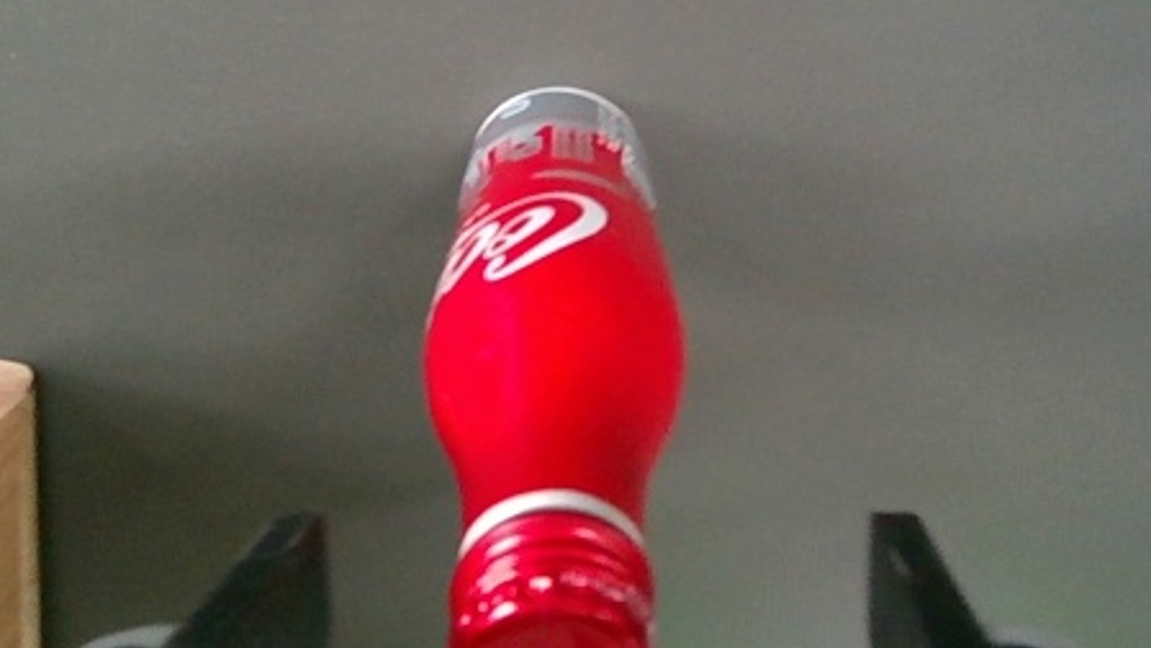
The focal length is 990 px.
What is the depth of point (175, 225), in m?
0.289
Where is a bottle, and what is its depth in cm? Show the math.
Position in the image: (553, 330)
Edge pixels: (432, 417), (671, 417)
Apparent span = 671 - 432 = 239 px
True span ≈ 4.2 cm
Depth = focal length * true span / apparent span = 990 * 4.2 / 239 = 17.4 cm
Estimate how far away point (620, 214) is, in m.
0.212
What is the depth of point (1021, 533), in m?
0.357
